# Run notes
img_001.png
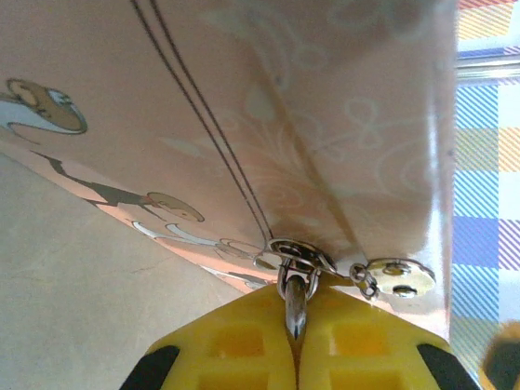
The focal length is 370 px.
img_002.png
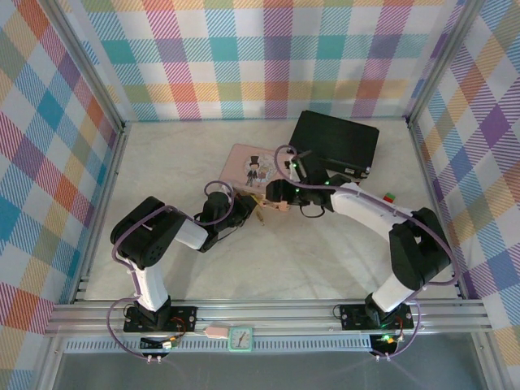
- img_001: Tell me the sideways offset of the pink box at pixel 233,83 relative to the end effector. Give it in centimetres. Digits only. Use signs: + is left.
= +0.8
